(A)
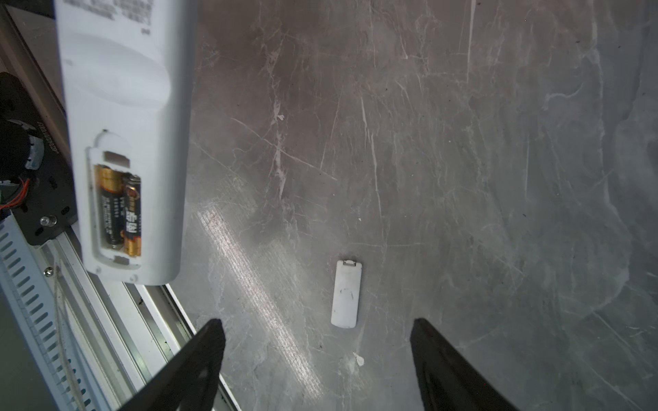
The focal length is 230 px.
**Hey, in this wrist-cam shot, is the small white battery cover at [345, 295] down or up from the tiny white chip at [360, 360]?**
up

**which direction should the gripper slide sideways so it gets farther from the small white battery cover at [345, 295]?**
left

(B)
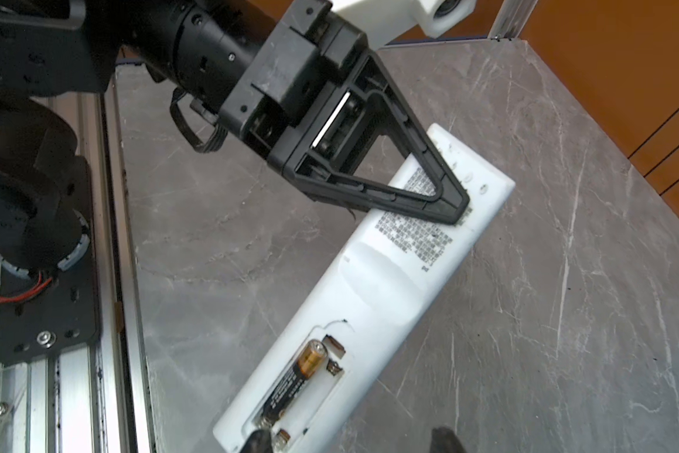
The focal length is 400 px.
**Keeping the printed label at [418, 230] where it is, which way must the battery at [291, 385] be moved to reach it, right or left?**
right

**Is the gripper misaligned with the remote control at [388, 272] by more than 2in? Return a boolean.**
False

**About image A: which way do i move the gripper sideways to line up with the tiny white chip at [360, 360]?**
right

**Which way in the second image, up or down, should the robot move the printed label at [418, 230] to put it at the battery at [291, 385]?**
down

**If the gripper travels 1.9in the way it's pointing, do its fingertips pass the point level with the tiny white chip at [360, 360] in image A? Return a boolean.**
False

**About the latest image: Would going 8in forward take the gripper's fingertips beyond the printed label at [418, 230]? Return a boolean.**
True

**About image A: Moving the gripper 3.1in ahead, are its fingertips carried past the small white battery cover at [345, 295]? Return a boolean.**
False

